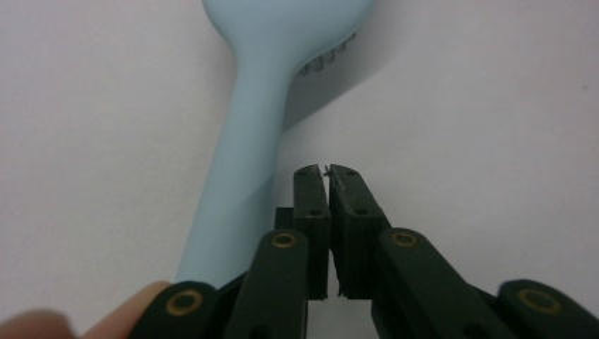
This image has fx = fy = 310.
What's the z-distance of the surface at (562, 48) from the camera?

13.8 cm

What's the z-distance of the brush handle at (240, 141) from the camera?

10.9 cm

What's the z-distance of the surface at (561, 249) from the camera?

11.8 cm

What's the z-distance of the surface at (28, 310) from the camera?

12.8 cm

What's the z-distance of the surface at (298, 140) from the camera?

13.7 cm

